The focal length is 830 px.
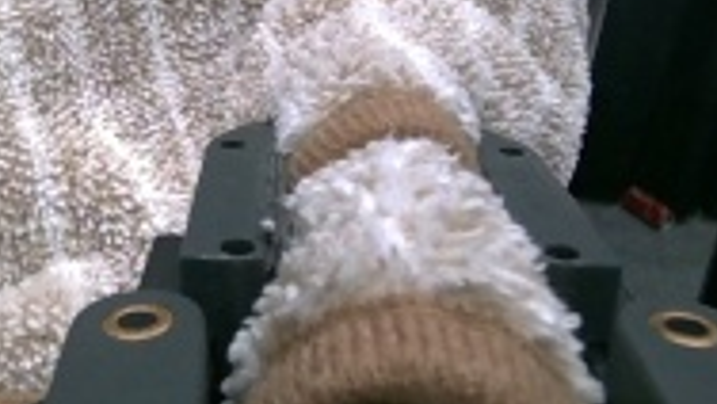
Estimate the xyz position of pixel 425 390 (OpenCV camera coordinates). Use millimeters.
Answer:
(5, 15, 66)

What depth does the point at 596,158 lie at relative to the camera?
2072mm

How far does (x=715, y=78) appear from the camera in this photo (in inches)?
78.41

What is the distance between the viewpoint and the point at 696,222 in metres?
2.167

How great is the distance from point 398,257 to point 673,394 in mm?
25

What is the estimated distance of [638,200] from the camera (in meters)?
2.135

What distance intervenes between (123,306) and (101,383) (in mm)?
11

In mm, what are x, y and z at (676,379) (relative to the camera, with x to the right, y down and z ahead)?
(25, 14, 69)

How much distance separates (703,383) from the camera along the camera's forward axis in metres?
0.069

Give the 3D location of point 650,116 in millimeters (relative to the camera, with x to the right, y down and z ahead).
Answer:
(696, -209, 2038)

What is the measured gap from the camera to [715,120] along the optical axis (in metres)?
2.031

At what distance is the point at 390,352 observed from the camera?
68 mm

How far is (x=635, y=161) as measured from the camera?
82.72 inches

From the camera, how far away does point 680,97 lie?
6.610 ft
